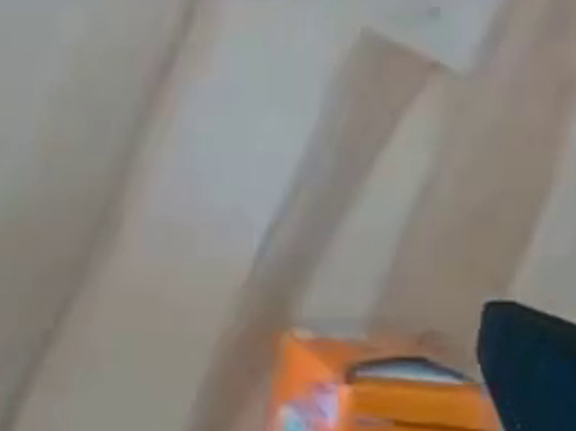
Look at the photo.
point (32,261) range from camera = 23.4cm
point (152,114) depth estimate = 24.3cm
Distance (point (152,114), point (285,5)) = 6.1cm
distance camera to point (170,83) = 24.5cm
point (359,109) distance to camera = 25.9cm
camera range to point (428,189) = 26.5cm
spatial distance point (170,83) to point (32,261) = 7.7cm
true distance point (428,189) to point (517,218) = 3.4cm
